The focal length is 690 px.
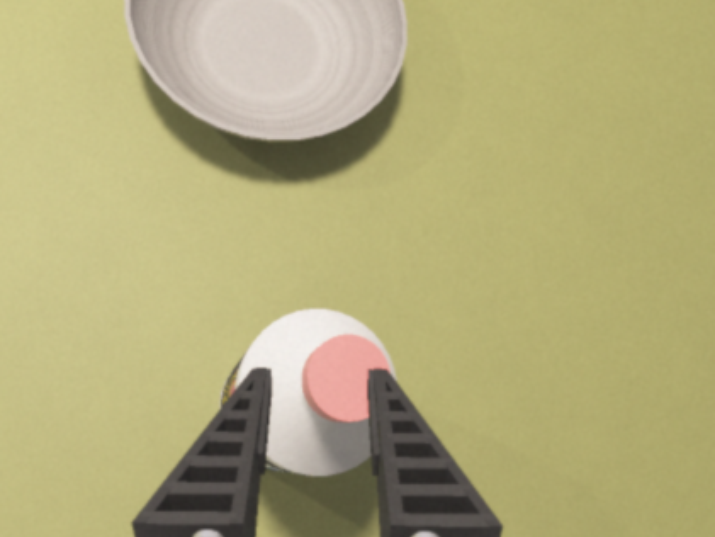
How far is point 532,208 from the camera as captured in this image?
1.566ft

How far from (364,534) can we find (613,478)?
0.162 m

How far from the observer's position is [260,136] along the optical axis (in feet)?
1.288

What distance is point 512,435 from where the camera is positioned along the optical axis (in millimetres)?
432

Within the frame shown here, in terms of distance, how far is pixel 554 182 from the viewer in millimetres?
487

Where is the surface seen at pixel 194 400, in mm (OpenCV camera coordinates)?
(-92, 74, 388)

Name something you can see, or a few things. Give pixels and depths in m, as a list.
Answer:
- bottle [323,390]: 0.240 m
- bowl [265,17]: 0.458 m

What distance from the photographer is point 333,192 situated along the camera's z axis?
442mm

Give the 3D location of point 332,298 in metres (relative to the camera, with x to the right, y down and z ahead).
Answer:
(-0.016, 0.018, 0.424)

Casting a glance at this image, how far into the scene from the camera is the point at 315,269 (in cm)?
42.6

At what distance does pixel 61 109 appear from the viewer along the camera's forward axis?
0.410 metres

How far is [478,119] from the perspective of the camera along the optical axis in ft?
1.590
